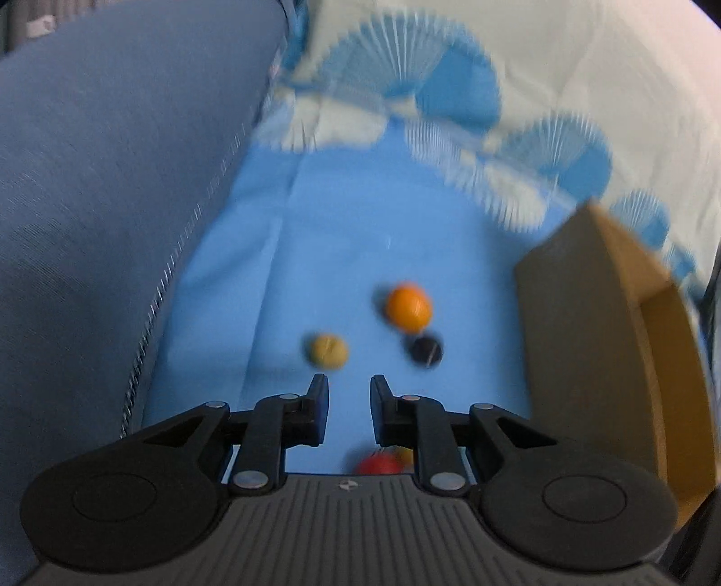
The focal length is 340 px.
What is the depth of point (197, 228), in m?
0.241
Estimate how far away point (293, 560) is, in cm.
4.0
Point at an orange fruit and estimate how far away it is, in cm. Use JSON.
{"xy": [409, 308], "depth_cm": 26.4}
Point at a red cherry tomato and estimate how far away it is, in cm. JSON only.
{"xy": [381, 462], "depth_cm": 20.4}
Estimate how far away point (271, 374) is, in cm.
23.1
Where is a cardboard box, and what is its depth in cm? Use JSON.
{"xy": [614, 373], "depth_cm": 20.6}
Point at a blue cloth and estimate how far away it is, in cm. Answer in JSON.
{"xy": [311, 236], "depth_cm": 30.0}
